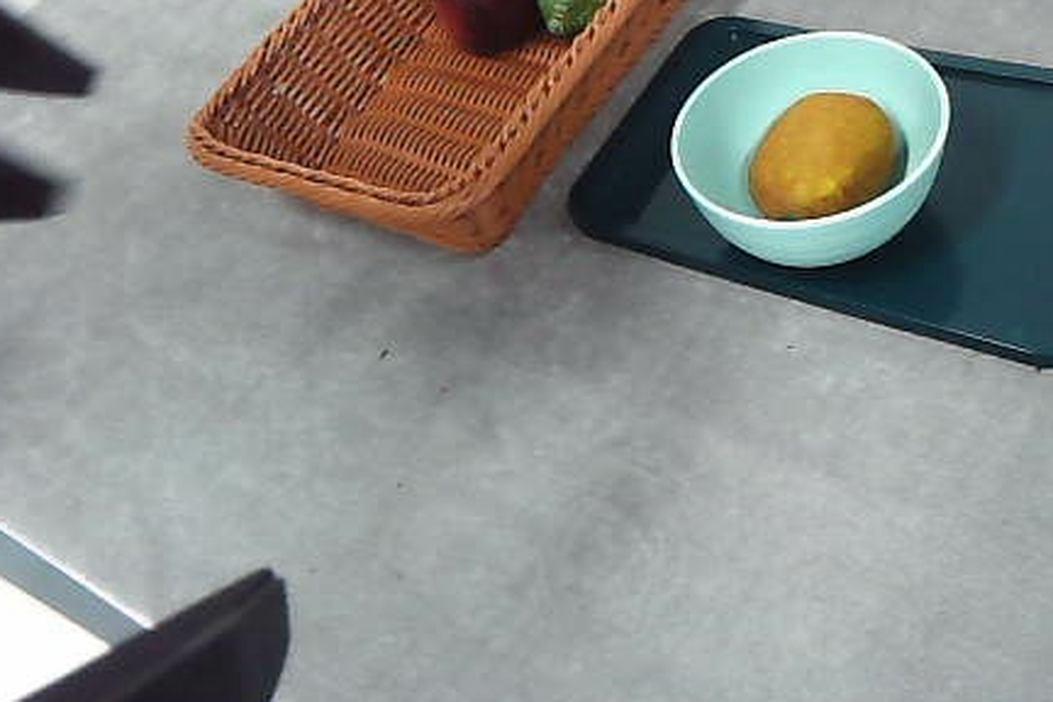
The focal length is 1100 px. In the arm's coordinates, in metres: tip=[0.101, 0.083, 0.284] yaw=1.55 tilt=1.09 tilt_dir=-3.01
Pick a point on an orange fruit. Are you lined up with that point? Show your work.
Orange fruit: at (822, 154)
Going straight down, the gripper lands: below the picture
Gap right in the picture: about -0.001 m
Gap up in the picture: about 0.313 m
Picture right, in the arm's axes = (cos(yaw), sin(yaw)) = (cos(1.55), sin(1.55)) = (0.021, 1.000)
Picture up, in the arm's axes = (-sin(yaw), cos(yaw)) = (-1.000, 0.021)
Move = gap right * picture right + gap up * picture up = -0.001 * (0.021, 1.000) + 0.313 * (-1.000, 0.021) = (-0.313, 0.006) m
Target = tip + move = (0.101, 0.083) + (-0.313, 0.006) = (-0.212, 0.089) m
Length of the move = sqrt((-0.313)^2 + 0.006^2) = 0.313 m
Lined up (within 0.02 m)? 0.313 >= 0.02, so no
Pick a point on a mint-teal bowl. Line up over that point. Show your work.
Mint-teal bowl: at (708, 132)
Going straight down, the gripper lands: below the picture
Gap right in the picture: about -0.052 m
Gap up in the picture: about 0.342 m
Picture right, in the arm's axes = (cos(yaw), sin(yaw)) = (cos(1.55), sin(1.55)) = (0.021, 1.000)
Picture up, in the arm's axes = (-sin(yaw), cos(yaw)) = (-1.000, 0.021)
Move = gap right * picture right + gap up * picture up = -0.052 * (0.021, 1.000) + 0.342 * (-1.000, 0.021) = (-0.343, -0.045) m
Target = tip + move = (0.101, 0.083) + (-0.343, -0.045) = (-0.242, 0.038) m
Length of the move = sqrt((-0.343)^2 + (-0.045)^2) = 0.346 m
Lined up before the move (within 0.02 m)? 0.346 >= 0.02, so no
